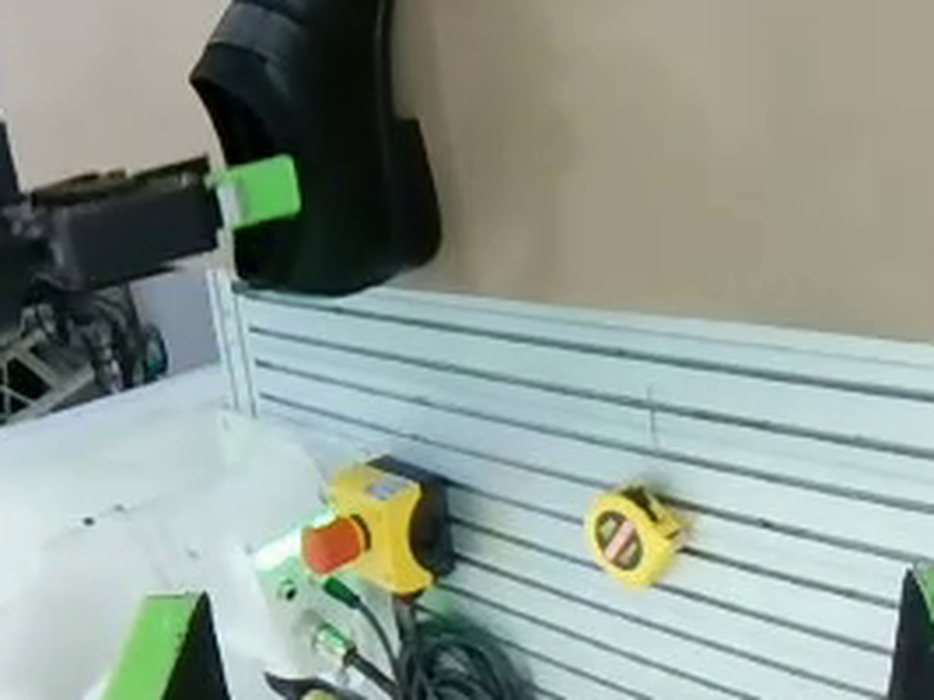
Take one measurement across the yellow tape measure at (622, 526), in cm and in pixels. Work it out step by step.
True span: about 6.1 cm
Endpoints: (595, 499), (664, 568)
Span in the image = sqrt((664 - 595)^2 + (568 - 499)^2) = 98 px
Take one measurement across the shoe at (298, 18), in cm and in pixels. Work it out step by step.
True span: about 8.6 cm
Endpoints: (218, 29), (395, 5)
Span in the image = sqrt((395 - 218)^2 + (29 - 5)^2) = 179 px
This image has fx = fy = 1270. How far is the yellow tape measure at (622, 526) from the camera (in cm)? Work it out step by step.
Depth = focal length * true span / span in the image = 1270 * 6.1 / 98 = 79.1 cm
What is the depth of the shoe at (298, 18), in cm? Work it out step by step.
Depth = focal length * true span / span in the image = 1270 * 8.6 / 179 = 61.0 cm
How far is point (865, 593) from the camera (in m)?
0.660
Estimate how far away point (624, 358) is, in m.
0.756
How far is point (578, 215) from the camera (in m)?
0.557
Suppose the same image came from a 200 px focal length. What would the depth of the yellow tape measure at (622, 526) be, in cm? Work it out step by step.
Depth = focal length * true span / span in the image = 200 * 6.1 / 98 = 12.4 cm
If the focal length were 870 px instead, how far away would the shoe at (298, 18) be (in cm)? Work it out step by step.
Depth = focal length * true span / span in the image = 870 * 8.6 / 179 = 41.8 cm
